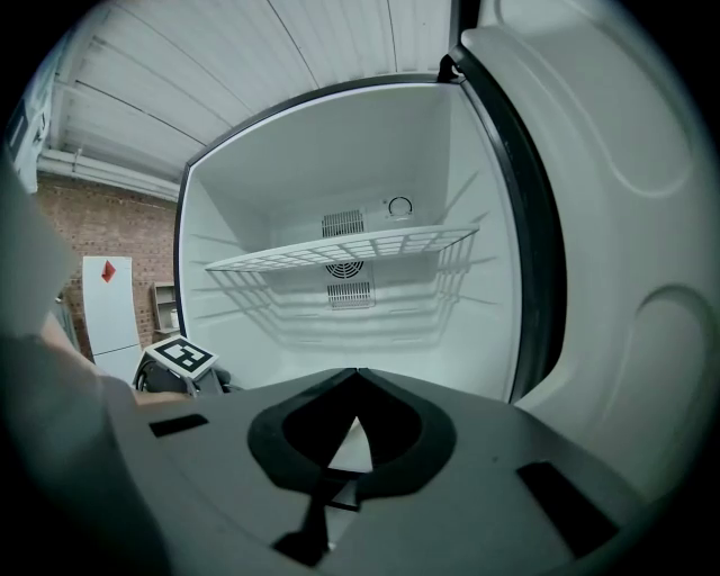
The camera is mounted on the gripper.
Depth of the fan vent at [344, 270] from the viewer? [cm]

around 32.8 cm

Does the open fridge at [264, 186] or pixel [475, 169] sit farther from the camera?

the open fridge at [264, 186]

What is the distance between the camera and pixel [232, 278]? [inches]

around 10.0 in

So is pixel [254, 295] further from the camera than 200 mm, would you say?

yes

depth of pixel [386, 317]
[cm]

around 33.0 cm

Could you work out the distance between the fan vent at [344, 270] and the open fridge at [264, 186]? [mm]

around 212 mm

